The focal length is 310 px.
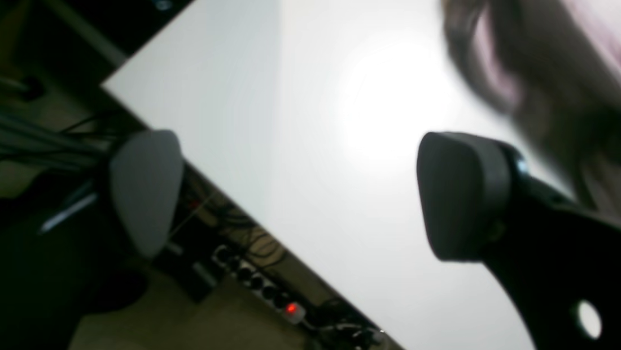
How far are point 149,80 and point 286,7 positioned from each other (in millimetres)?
135

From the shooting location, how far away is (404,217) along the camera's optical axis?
0.26m

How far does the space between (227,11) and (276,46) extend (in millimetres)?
54

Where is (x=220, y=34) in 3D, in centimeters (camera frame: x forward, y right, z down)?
(26.0, -7.8, -12.2)

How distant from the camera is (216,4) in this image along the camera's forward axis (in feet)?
0.87

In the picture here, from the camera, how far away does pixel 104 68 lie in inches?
38.25

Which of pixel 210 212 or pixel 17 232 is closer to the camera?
pixel 17 232

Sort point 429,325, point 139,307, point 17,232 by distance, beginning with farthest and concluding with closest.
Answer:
point 139,307 > point 429,325 > point 17,232

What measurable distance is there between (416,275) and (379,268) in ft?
0.10

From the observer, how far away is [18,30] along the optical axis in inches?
37.74

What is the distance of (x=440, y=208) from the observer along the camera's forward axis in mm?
82

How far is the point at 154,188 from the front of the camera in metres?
0.08

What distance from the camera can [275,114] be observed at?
0.838 feet

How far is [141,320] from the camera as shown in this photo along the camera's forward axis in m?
0.89

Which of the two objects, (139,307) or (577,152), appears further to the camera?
(139,307)

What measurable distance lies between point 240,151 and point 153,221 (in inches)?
6.62

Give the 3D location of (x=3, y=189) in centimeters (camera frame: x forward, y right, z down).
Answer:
(86.7, -90.6, 4.3)

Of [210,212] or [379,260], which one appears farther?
[210,212]

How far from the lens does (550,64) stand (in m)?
0.29

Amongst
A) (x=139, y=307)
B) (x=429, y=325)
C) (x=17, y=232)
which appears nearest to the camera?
(x=17, y=232)

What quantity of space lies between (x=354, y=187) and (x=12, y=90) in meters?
1.20

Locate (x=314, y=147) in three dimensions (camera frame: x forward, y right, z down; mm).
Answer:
(255, 3, -23)

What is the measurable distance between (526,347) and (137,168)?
31.3cm
